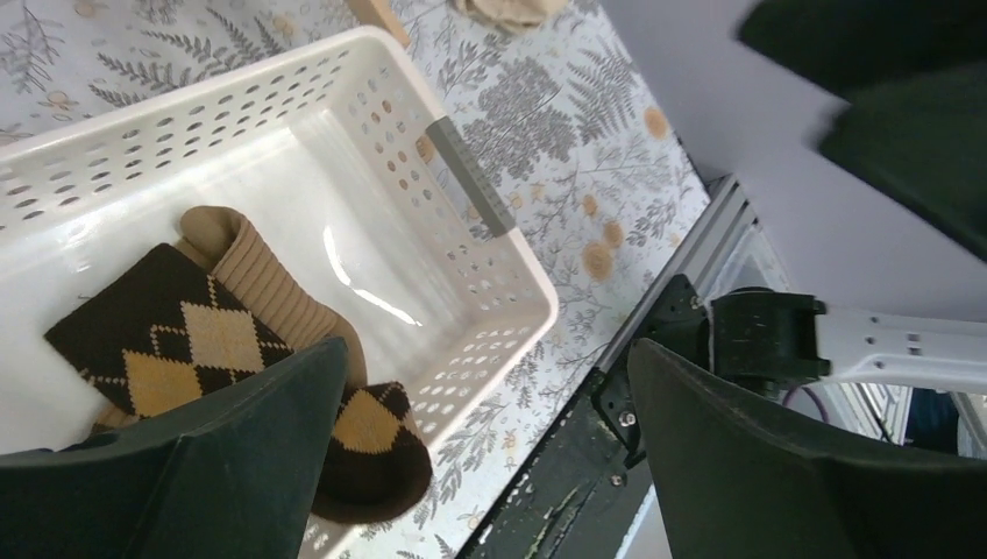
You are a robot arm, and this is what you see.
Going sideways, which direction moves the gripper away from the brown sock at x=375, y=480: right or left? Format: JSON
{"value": "right"}

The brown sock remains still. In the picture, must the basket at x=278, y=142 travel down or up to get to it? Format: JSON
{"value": "down"}

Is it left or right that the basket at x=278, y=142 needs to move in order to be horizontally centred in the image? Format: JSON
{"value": "right"}

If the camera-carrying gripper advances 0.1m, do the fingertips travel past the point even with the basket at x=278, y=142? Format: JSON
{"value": false}

